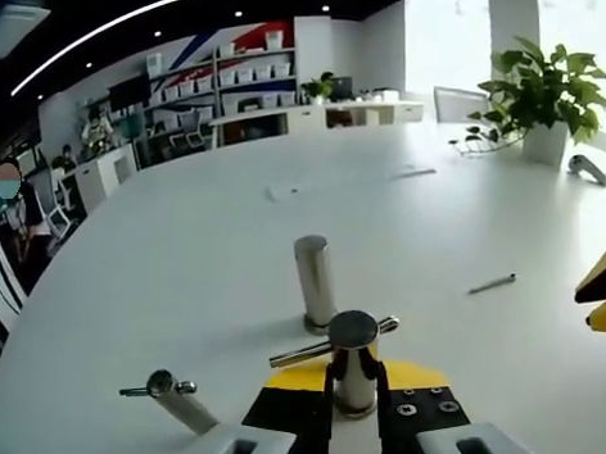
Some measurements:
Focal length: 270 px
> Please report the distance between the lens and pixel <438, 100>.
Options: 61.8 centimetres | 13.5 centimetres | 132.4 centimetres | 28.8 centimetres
132.4 centimetres
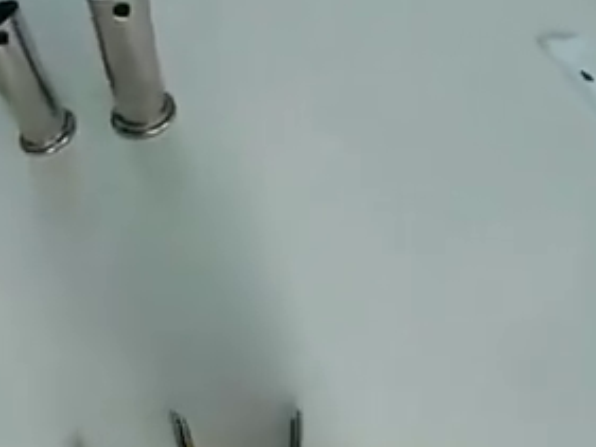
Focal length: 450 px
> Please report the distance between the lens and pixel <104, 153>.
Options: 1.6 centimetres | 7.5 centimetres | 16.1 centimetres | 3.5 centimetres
16.1 centimetres
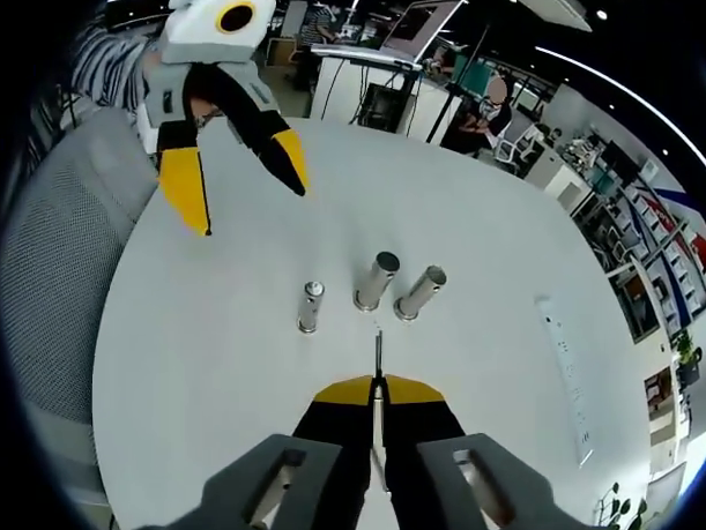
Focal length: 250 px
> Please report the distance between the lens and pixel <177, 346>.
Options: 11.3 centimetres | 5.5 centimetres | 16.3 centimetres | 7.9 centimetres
16.3 centimetres
